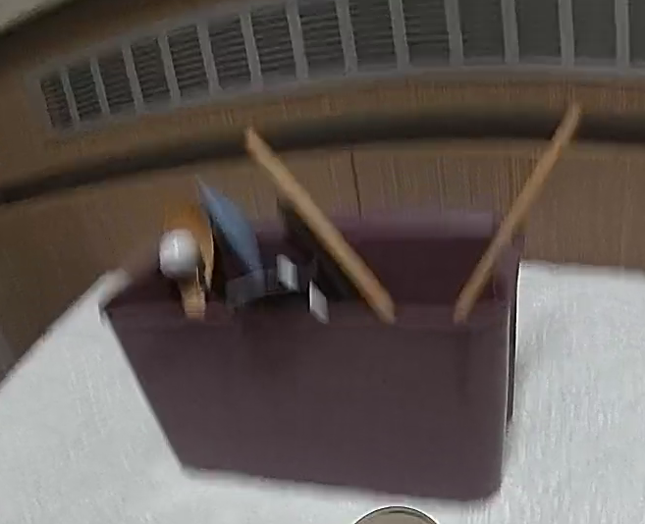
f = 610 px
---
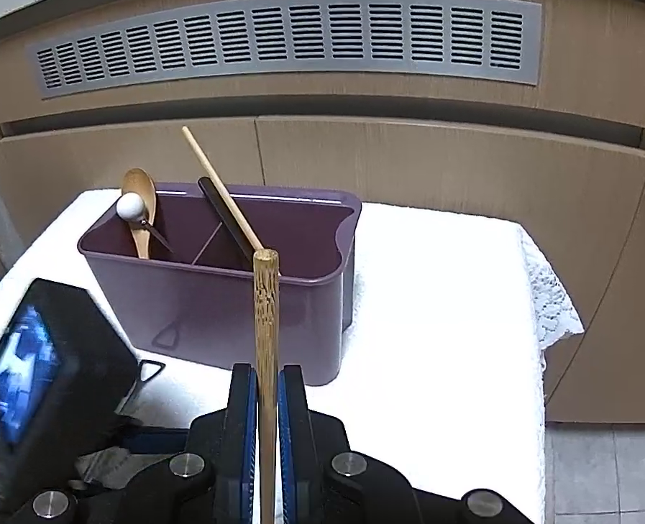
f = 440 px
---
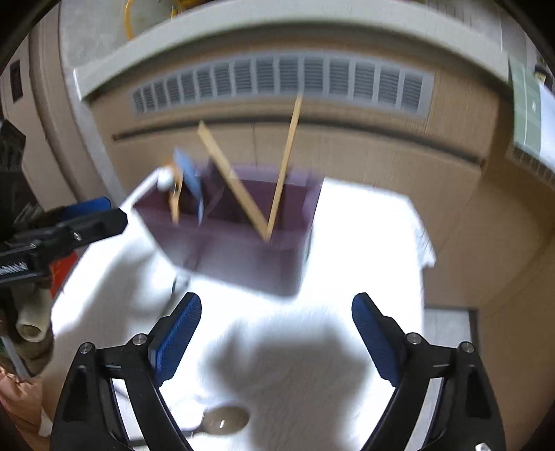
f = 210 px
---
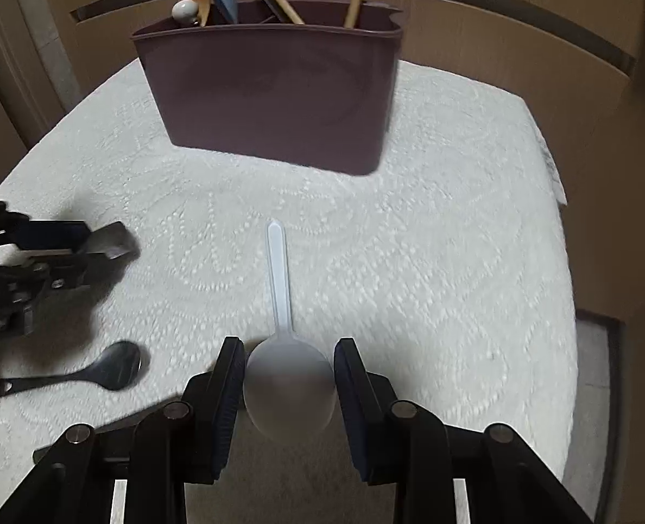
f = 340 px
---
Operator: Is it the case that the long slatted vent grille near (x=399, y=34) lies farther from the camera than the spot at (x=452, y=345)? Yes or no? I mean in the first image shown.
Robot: Yes.
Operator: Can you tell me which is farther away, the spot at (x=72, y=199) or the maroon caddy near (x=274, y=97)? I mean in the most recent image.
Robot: the spot at (x=72, y=199)
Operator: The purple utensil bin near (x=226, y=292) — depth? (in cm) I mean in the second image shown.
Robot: Close to 26.1 cm.
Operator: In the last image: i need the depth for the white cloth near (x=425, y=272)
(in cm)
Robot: Roughly 18.5 cm.
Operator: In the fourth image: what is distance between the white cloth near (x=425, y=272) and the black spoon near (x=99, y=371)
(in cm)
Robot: Best guess: 18.7 cm.
